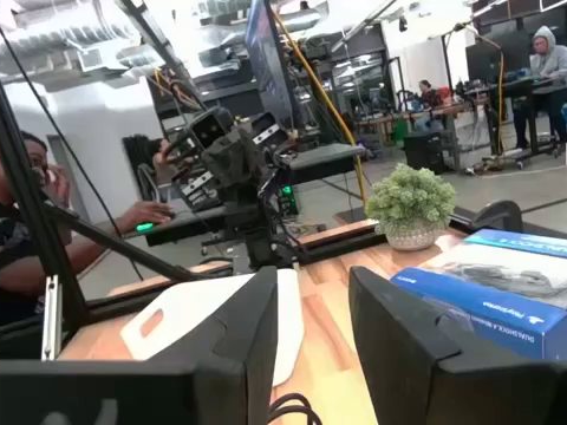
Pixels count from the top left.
**Estimate depth: the point at <484, 137>. Answer in a sentence.**
The point at <484, 137> has a depth from the camera of 3.87 m.

**What distance is the point at <506, 97> from the camera at? Answer in a sentence.**
Seen from the camera, the point at <506, 97> lies at a depth of 3.57 m.

**Which has more distance from the camera: the point at <352, 313> or the point at <447, 71>? Answer in a sentence.**
Between the point at <447, 71> and the point at <352, 313>, the greater distance from the camera belongs to the point at <447, 71>.

**Guess how far the point at <339, 33> is from the lens. Answer in a sentence.**
The distance from the camera to the point at <339, 33> is 4.63 m.

**Under 10 m from the camera, the point at <425, 138>? Answer yes or no.**
yes

**Distance, the point at <425, 138> to the point at <484, 137>? Answer in a sentence.**
Between the point at <425, 138> and the point at <484, 137>, the distance is 0.57 m.

**Checking: how far is the point at <212, 26> from my camera right now? Answer in a sentence.**
In camera coordinates, the point at <212, 26> has a depth of 3.93 m.

